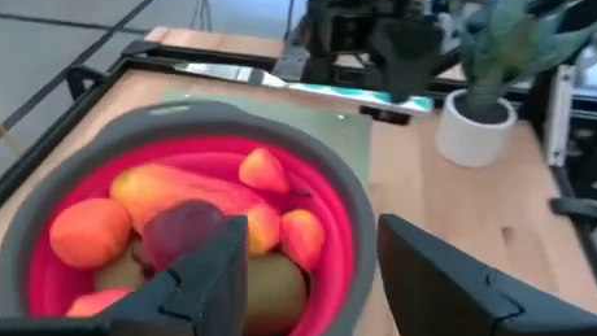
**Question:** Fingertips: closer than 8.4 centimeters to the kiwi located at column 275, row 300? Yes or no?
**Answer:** no

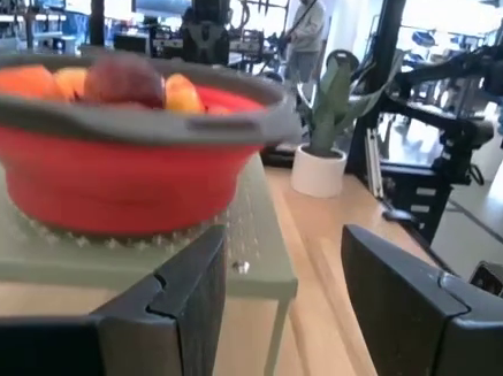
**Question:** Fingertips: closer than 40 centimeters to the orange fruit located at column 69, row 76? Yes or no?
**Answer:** yes

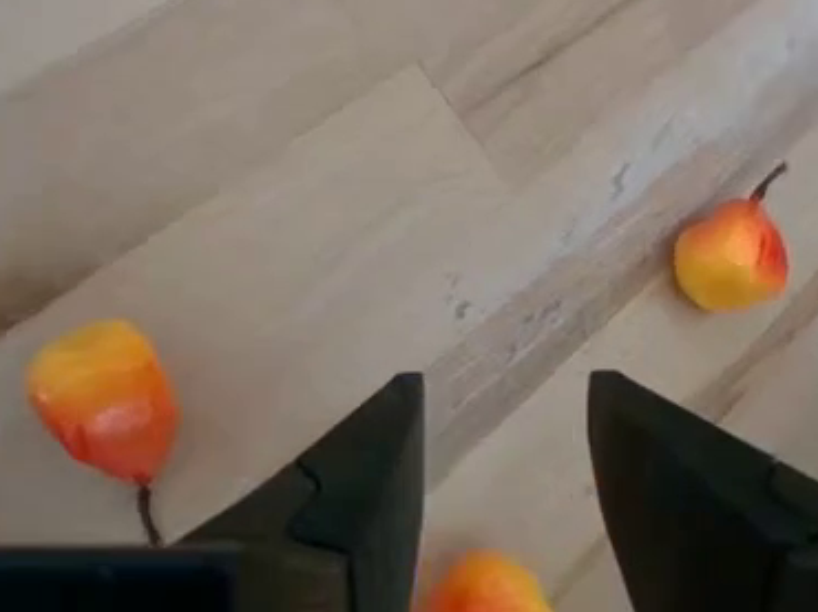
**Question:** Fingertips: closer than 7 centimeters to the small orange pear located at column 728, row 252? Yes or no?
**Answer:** no

